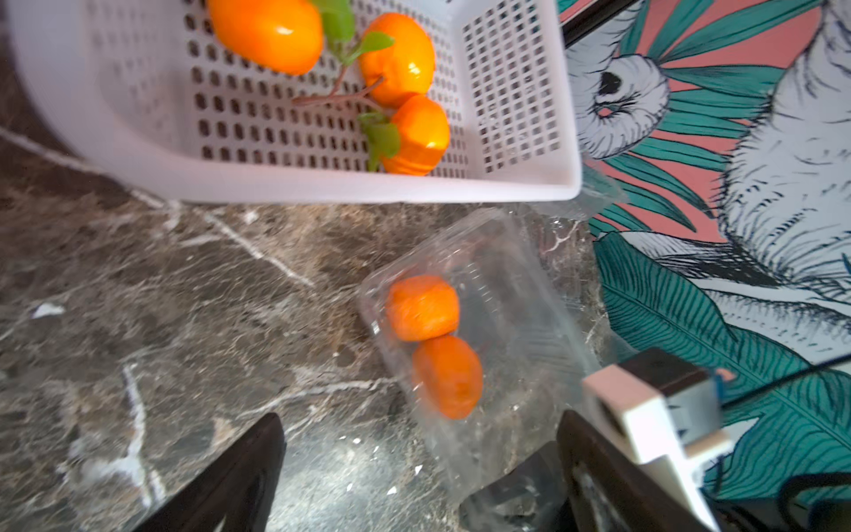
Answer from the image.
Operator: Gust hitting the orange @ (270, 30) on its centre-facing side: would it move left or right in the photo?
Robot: left
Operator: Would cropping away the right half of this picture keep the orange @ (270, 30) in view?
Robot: yes
